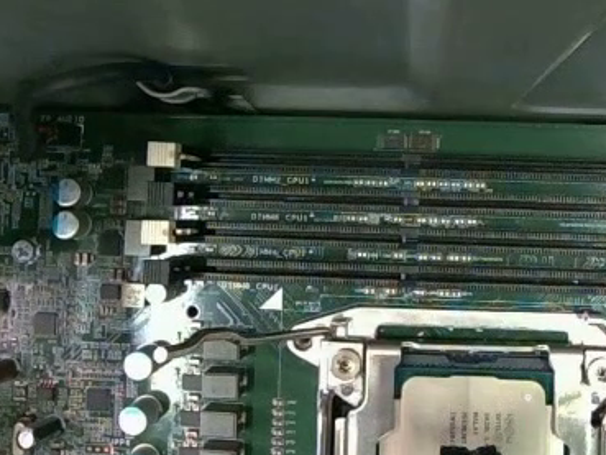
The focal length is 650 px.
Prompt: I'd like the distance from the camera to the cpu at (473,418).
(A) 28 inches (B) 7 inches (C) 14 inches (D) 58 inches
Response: B

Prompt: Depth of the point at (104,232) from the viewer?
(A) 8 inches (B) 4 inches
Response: A

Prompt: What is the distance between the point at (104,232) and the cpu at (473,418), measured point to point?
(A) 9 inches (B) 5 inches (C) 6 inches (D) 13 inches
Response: B

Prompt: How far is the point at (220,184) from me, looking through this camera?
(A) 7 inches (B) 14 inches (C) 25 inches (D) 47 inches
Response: A

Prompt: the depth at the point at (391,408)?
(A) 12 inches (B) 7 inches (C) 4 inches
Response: B

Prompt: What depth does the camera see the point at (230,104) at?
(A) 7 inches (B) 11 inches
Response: A

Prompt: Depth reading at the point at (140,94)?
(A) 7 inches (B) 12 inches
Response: A

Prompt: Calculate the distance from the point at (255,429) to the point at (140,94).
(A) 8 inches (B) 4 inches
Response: B

